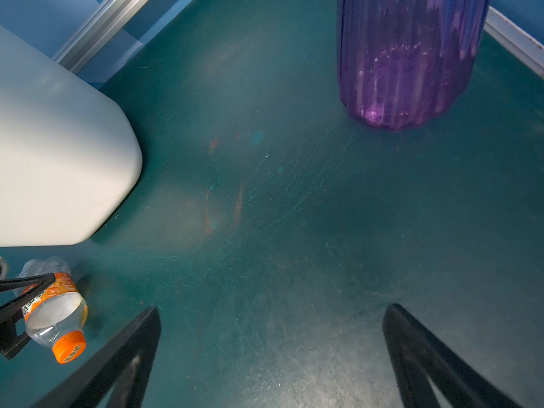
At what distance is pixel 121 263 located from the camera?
0.337 meters

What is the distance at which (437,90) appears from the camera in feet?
0.538

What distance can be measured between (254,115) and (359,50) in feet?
0.532

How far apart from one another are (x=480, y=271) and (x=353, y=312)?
3.89 inches

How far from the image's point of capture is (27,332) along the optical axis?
0.294 metres

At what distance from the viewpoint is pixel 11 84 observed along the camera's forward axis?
0.215 metres

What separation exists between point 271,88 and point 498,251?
26.6 cm

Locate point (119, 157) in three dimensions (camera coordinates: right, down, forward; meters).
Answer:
(-0.218, -0.063, 0.318)

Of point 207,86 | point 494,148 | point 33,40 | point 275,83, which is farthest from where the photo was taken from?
point 33,40

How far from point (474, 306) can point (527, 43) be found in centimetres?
20.9

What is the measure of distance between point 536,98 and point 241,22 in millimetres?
348

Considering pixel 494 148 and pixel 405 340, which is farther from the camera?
pixel 494 148

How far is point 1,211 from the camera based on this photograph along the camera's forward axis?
0.817ft

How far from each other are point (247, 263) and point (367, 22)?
222 millimetres

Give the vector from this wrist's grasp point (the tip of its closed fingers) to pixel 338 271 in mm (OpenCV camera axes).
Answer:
(66, 13, 122)

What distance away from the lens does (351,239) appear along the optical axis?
0.220 meters

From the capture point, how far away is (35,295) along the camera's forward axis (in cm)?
30.6

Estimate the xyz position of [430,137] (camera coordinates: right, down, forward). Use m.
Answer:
(0.143, -0.057, 0.207)

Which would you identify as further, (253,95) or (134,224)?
(134,224)

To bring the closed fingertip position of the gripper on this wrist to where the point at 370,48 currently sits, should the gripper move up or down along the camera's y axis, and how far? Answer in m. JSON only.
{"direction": "up", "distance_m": 0.139}

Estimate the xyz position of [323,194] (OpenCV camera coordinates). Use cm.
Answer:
(5.3, -1.0, 23.8)

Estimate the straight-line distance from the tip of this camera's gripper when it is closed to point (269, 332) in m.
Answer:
0.157

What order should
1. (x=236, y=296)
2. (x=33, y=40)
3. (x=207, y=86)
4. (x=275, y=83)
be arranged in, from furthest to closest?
1. (x=33, y=40)
2. (x=207, y=86)
3. (x=275, y=83)
4. (x=236, y=296)

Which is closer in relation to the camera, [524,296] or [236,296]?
[524,296]

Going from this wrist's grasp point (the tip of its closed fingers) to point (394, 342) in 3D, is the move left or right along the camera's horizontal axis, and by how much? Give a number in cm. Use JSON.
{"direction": "right", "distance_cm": 5.0}

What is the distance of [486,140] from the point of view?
0.626 feet

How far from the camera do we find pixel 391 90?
16.7cm
